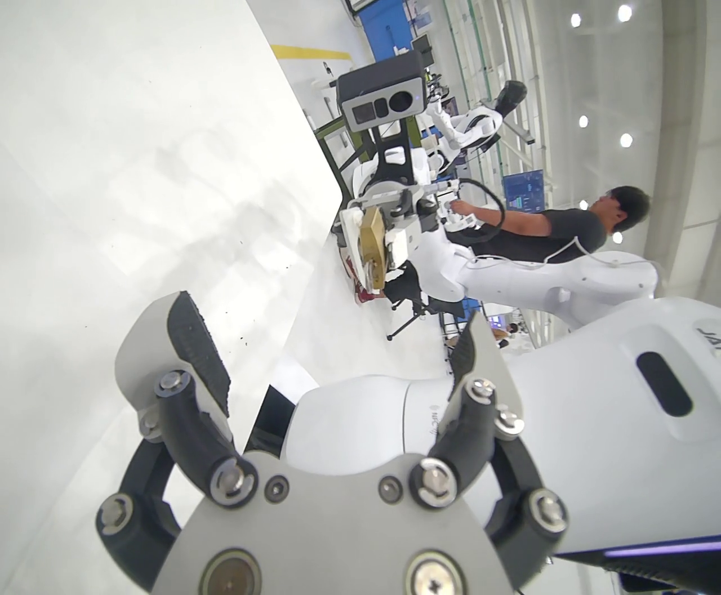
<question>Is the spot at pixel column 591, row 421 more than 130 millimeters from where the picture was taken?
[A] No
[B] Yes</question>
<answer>B</answer>
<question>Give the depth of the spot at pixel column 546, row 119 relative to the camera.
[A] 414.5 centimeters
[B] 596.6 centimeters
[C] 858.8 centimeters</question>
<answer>A</answer>
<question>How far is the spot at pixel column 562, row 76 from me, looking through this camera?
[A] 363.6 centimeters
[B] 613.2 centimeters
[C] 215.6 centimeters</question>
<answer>A</answer>
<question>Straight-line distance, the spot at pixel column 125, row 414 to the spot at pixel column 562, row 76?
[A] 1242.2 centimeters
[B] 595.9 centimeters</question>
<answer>B</answer>
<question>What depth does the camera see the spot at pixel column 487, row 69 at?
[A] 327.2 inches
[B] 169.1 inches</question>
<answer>B</answer>
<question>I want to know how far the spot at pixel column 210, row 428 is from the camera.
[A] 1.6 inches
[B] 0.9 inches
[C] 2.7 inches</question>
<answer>C</answer>
